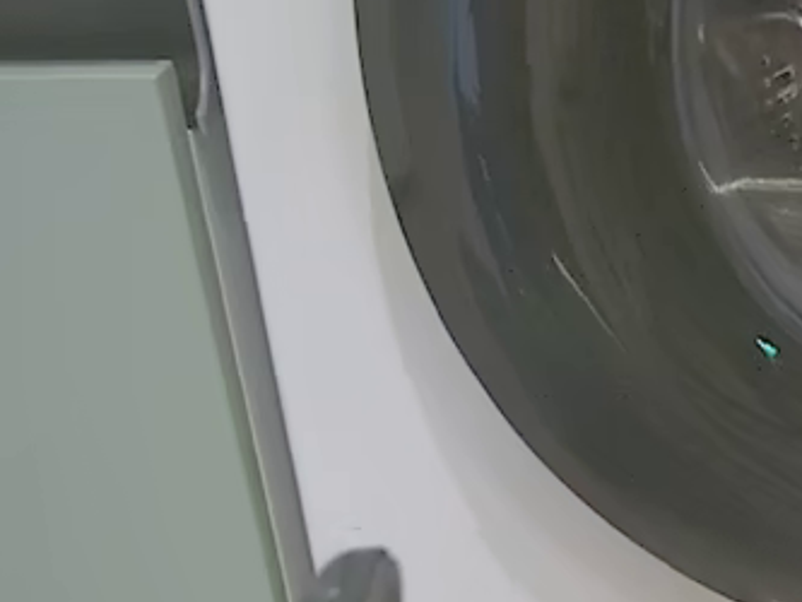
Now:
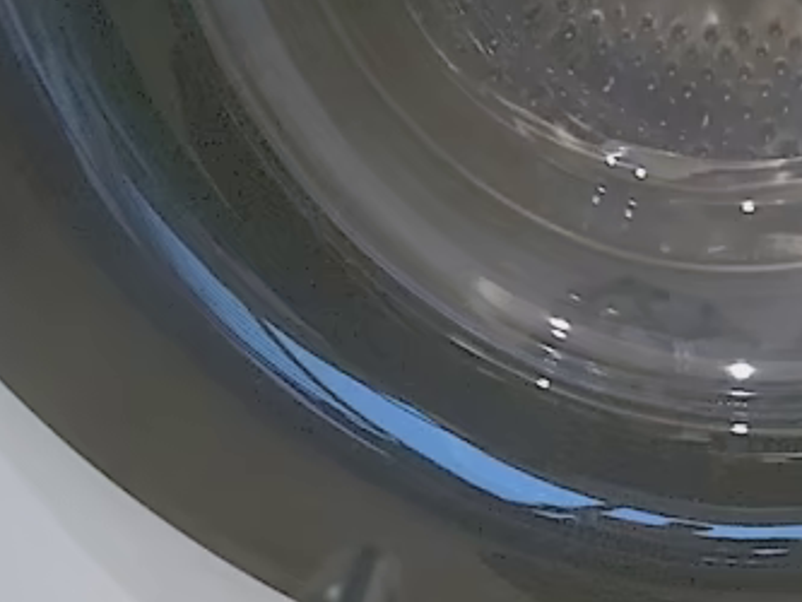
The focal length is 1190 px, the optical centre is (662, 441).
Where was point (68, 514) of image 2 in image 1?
[486, 524]
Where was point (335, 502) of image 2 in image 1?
[744, 502]
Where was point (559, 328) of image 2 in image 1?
out of view
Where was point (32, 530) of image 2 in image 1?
[452, 539]
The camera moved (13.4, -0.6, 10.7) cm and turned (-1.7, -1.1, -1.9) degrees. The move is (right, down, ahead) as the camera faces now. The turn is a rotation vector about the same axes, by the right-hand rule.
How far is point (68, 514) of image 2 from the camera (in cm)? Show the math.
Match in image 1: (486, 524)
Lens distortion: small
Corrected for the turn = (486, 524) rotated by (1.7, 1.1, 1.9) degrees = (507, 483)
Parallax in x = 507 - 68 = 439 px
Pixels from centre = 507 - 662 = -155 px
Depth = (focal length * move right - pixels from centre * move ahead) / parallax = (1190 * 13.4 - (-155) * 10.7) / 439 = (15946 - (-1658.5)) / 439 = 17604.5 / 439 = 40.1 cm
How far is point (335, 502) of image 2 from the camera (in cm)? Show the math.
Match in image 1: (744, 502)
Lens distortion: small
Corrected for the turn = (744, 502) rotated by (1.7, 1.1, 1.9) degrees = (765, 470)
Parallax in x = 765 - 335 = 430 px
Pixels from centre = 765 - 662 = 103 px
Depth = (focal length * move right - pixels from centre * move ahead) / parallax = (1190 * 13.4 - 103 * 10.7) / 430 = (15946 - 1102.1) / 430 = 14843.9 / 430 = 34.5 cm
